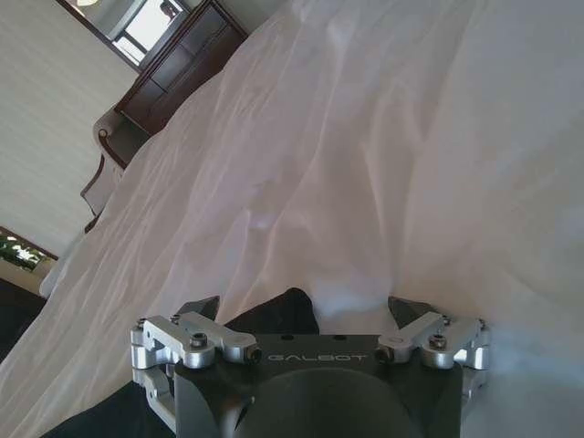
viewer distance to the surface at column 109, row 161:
285 cm.
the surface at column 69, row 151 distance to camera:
347 cm.
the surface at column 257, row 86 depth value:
63 cm.
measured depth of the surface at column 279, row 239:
29 cm.
